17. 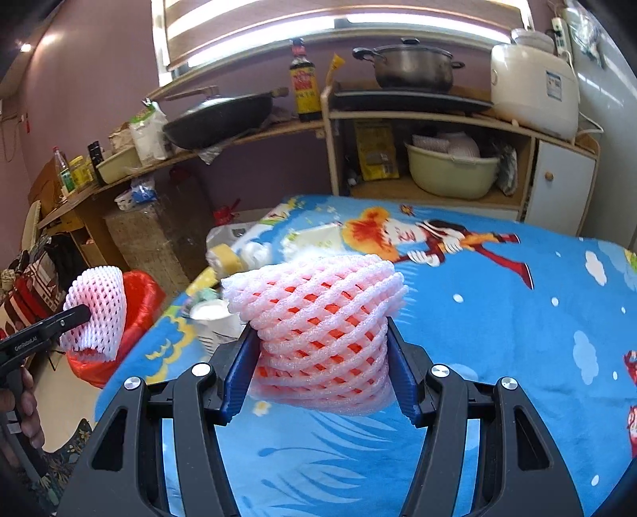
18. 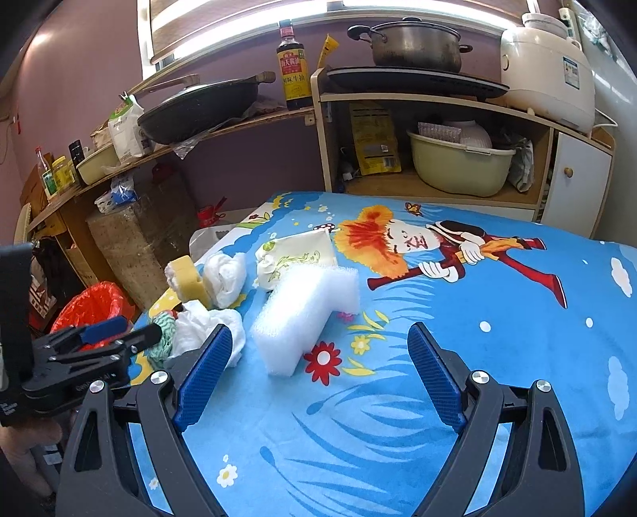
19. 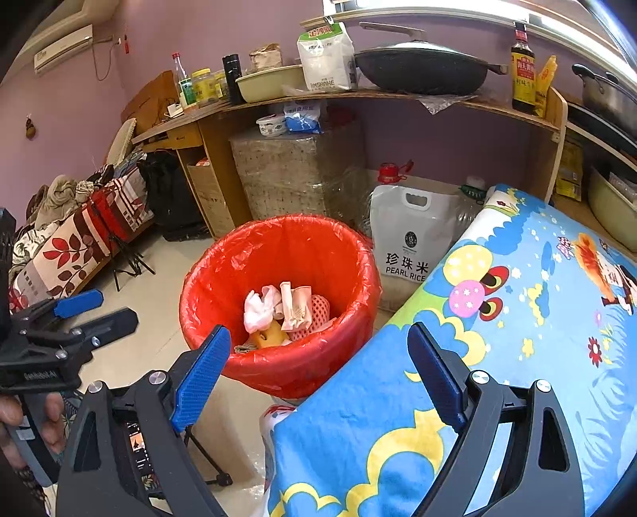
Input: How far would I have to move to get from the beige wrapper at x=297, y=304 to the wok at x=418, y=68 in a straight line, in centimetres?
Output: 51.4 centimeters.
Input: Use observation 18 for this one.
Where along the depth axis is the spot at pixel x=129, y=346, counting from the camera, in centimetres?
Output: 13.2 centimeters.
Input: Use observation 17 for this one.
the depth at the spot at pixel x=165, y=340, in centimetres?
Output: 27.2 centimeters.
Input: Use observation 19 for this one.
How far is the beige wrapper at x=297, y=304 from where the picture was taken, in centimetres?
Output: 41.9 centimeters.
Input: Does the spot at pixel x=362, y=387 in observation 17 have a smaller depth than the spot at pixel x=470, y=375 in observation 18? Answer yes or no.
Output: No.
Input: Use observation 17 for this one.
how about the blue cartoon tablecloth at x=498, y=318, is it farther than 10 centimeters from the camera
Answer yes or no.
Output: Yes.
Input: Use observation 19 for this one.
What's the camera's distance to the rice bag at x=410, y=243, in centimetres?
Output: 67.9 centimeters.
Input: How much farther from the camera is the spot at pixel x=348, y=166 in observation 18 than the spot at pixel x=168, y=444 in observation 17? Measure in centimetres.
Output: 39.7 centimeters.
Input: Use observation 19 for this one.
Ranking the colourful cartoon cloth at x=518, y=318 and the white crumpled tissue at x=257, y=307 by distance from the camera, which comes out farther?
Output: The white crumpled tissue.
